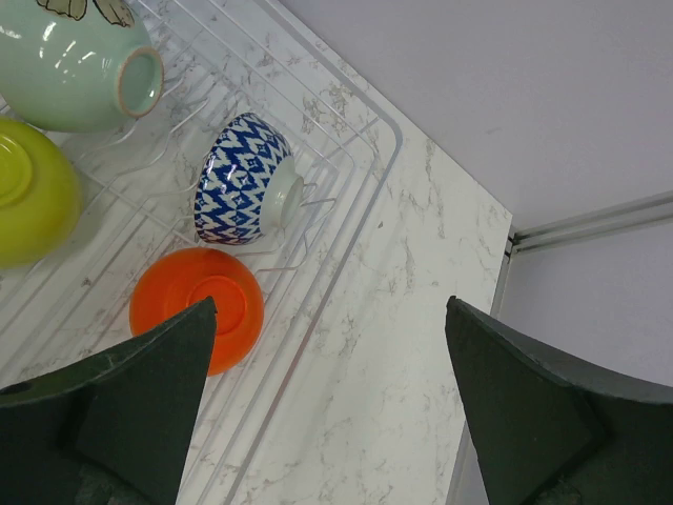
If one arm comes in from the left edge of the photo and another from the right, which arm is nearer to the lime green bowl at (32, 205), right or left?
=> Left.
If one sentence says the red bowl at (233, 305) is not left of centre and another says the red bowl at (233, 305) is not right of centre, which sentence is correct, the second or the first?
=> The second.
